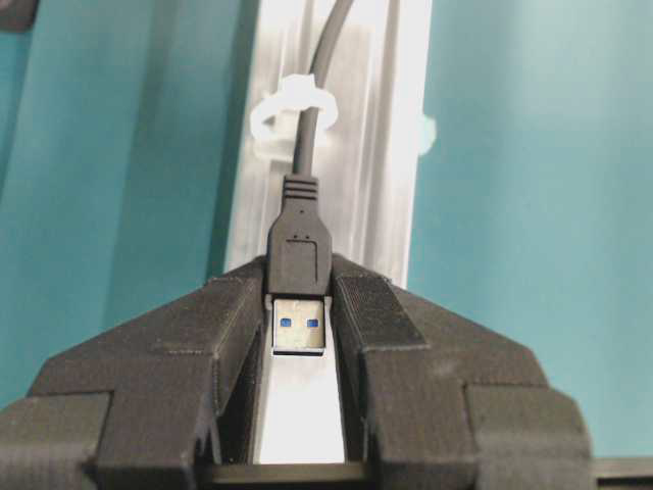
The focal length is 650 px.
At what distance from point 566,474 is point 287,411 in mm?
146

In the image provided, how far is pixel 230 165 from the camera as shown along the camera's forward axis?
24.0cm

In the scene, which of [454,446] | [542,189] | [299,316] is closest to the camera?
[454,446]

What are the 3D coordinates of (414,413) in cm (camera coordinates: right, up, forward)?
(1.2, -2.0, 7.5)

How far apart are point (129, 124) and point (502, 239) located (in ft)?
0.476

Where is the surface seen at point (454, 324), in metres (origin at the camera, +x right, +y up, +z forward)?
(0.022, -0.013, 0.099)

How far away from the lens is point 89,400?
0.252ft

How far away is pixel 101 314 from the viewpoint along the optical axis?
0.753 feet

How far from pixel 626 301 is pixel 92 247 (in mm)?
197

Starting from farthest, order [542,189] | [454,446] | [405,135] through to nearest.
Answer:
[542,189], [405,135], [454,446]

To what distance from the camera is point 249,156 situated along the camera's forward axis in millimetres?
219

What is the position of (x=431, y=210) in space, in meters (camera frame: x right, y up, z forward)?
(0.044, 0.011, 0.242)

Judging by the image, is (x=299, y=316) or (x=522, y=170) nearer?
(x=299, y=316)

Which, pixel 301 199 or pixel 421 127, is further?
pixel 421 127

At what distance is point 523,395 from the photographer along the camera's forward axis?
0.252ft

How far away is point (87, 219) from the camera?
0.234 m

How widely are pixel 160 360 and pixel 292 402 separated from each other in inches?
5.02

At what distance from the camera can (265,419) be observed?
0.675 ft

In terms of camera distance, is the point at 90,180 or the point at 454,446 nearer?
the point at 454,446

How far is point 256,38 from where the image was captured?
22.7cm

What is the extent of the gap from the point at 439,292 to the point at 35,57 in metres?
0.174

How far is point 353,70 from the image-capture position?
0.229m

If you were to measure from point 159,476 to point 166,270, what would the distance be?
170mm
